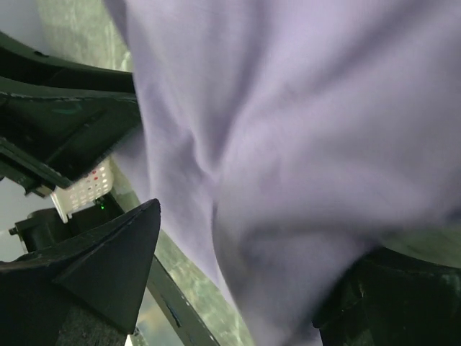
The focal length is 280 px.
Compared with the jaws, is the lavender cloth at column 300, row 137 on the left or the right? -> right
